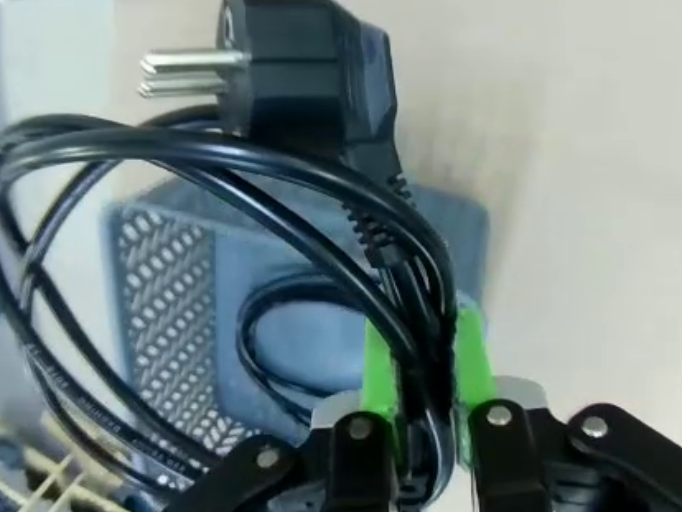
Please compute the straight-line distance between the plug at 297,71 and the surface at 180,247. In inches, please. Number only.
12.6
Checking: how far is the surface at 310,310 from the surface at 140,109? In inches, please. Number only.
8.0
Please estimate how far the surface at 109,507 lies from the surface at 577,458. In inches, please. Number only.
107.7
